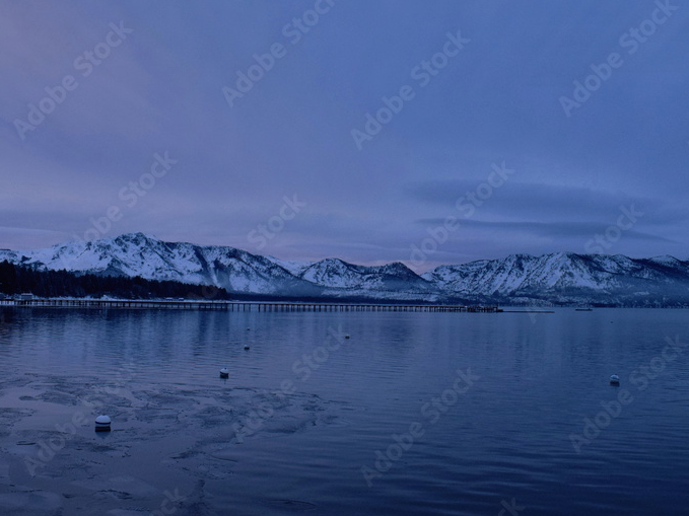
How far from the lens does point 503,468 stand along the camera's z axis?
58.8 ft

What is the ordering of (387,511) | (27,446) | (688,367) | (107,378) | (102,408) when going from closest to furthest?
(387,511) → (27,446) → (102,408) → (107,378) → (688,367)

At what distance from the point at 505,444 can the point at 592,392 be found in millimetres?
14484

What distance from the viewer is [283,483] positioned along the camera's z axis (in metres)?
16.1

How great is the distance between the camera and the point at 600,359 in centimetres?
5273

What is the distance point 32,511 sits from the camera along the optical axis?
13294 millimetres

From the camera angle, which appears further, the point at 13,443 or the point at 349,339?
the point at 349,339

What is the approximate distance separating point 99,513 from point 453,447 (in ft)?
37.4

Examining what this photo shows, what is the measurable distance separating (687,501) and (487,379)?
22623 mm

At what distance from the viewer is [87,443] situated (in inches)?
754

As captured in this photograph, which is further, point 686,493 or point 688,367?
point 688,367

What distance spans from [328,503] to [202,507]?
9.66 ft

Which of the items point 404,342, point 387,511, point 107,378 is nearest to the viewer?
point 387,511

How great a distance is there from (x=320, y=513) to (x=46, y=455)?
8.83 meters

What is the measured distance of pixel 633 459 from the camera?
1939 centimetres

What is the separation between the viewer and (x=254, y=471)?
55.4 ft

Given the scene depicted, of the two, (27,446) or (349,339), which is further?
(349,339)

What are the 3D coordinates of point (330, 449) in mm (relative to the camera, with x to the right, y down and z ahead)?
(-458, 6214, 19739)

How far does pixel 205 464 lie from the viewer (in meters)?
17.5

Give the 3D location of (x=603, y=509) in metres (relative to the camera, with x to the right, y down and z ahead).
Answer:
(6.21, 6.04, 14.70)

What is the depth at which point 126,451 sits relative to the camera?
1839cm

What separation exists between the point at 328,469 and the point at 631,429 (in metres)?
13.5

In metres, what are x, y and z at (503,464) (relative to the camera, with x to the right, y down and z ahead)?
(4.78, 6.22, 18.34)
